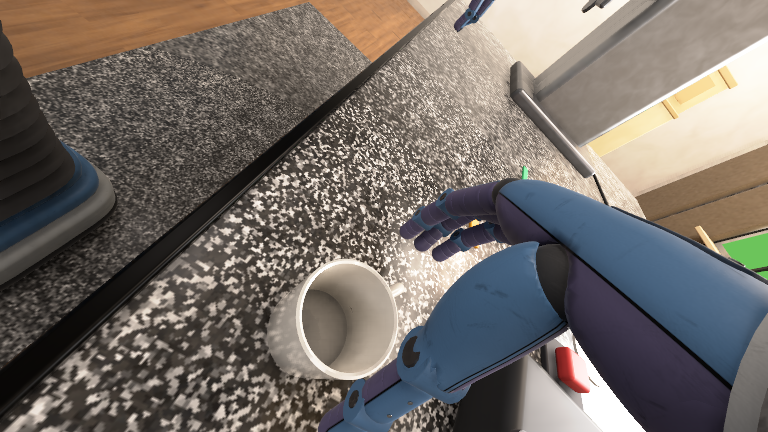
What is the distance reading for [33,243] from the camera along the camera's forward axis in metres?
0.660

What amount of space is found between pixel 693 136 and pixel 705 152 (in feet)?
1.083

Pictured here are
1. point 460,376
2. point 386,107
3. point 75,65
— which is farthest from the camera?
point 75,65

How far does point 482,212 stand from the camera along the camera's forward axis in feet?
0.479

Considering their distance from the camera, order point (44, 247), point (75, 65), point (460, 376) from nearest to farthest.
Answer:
point (460, 376)
point (44, 247)
point (75, 65)

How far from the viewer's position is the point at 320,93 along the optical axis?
1.738 meters

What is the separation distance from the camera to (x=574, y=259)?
71 mm

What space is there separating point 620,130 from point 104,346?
3.801 m

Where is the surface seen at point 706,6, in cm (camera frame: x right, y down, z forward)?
(99.5, -64.7, 83.4)

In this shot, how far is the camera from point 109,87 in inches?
40.79

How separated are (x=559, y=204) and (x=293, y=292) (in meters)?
0.188

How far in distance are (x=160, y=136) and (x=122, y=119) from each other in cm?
12.3

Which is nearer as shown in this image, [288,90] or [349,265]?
[349,265]

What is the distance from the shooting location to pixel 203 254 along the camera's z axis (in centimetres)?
24.0

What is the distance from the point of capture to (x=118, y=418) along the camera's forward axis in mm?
173

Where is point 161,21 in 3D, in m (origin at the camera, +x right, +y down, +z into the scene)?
(-1.081, -0.945, 1.314)

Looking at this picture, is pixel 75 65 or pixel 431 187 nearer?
pixel 431 187

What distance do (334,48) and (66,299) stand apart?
2.069 metres

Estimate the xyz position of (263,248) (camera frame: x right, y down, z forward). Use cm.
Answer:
(-12.1, 3.3, 27.2)

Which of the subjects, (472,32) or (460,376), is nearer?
(460,376)

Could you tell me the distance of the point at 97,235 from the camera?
0.832m

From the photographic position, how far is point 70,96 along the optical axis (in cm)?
95.1

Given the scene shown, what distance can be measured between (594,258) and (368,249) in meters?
0.291
